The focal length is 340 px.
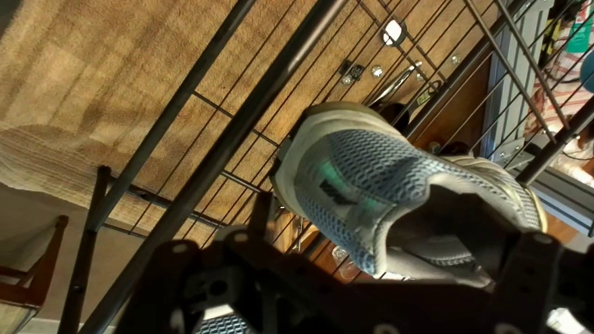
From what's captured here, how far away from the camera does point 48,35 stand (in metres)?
0.411

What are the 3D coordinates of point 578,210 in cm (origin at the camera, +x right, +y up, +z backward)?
(50.9, -7.8, -62.2)

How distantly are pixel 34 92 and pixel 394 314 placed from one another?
524 millimetres

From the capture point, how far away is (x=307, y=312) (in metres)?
0.080

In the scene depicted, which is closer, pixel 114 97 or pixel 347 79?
pixel 114 97

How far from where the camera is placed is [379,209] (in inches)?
6.03

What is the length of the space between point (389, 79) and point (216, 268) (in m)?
0.546

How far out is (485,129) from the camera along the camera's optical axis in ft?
2.349

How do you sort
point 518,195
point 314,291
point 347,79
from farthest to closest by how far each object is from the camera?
point 347,79 > point 518,195 > point 314,291

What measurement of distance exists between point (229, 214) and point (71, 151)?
0.261 metres

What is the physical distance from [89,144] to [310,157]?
42.4 cm

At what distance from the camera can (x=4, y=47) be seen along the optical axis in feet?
1.322

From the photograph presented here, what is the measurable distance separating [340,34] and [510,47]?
346 mm

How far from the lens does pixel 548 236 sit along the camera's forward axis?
0.116 m

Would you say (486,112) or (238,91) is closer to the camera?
(238,91)

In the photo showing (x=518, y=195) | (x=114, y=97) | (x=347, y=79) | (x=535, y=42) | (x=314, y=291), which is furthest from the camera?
(x=535, y=42)

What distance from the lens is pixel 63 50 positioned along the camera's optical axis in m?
0.423

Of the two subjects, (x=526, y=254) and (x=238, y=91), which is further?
(x=238, y=91)

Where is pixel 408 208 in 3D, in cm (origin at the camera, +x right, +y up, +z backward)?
(4.8, -1.8, -15.1)

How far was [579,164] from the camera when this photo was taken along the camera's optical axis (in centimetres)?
93.5

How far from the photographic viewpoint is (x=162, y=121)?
36.0cm

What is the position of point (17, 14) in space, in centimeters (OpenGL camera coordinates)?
(-32.3, 17.7, -39.1)

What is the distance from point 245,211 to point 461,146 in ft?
1.505
